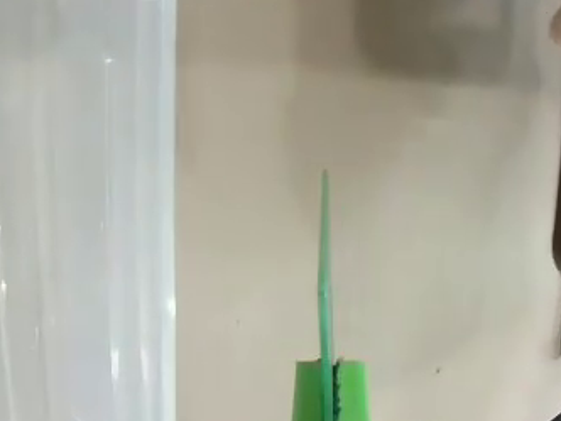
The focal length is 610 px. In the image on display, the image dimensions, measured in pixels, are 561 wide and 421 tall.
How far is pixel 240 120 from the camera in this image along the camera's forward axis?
366 millimetres

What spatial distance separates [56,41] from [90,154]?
2.41 inches

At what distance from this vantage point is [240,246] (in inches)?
15.10

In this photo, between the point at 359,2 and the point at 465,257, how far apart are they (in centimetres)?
26.7

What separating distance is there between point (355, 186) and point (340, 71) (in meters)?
0.085

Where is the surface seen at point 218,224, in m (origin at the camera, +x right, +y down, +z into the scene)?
(-0.038, 0.008, 0.371)

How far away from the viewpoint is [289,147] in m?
0.393

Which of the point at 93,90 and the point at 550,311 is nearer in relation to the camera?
the point at 93,90

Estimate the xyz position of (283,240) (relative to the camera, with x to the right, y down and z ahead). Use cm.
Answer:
(0.2, 2.0, 40.6)

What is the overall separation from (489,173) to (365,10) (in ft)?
0.730

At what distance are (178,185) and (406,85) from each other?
20.5cm

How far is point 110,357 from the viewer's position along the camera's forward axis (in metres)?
0.274

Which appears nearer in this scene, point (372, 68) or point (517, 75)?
point (372, 68)

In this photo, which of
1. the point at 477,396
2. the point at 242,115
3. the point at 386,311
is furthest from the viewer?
the point at 477,396

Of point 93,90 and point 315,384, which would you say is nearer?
point 315,384

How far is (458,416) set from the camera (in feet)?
1.997

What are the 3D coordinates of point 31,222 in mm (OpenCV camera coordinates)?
(-128, 6, 295)

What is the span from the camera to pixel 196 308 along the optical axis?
37.1 cm

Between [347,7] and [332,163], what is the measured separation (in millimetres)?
109

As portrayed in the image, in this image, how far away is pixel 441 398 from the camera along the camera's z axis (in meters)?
0.578

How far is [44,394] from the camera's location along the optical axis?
1.028ft

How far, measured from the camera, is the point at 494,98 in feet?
1.749

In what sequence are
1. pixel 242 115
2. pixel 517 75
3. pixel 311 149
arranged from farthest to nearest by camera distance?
pixel 517 75
pixel 311 149
pixel 242 115
